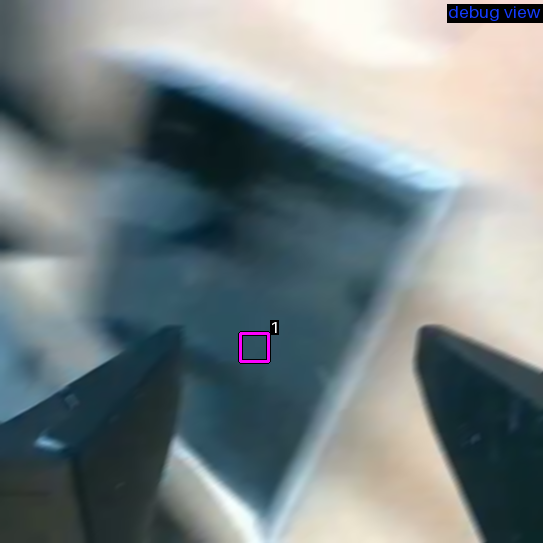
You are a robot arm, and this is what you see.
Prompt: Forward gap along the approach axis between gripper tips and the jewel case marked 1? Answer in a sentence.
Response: Along where the gripper points, the separation between its tips and the jewel case marked 1 is 6.3 cm.

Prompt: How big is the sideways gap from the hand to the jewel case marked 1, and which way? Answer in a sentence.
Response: The off-center distance of the jewel case marked 1 from the gripper centerline is 1.5 cm to the left.

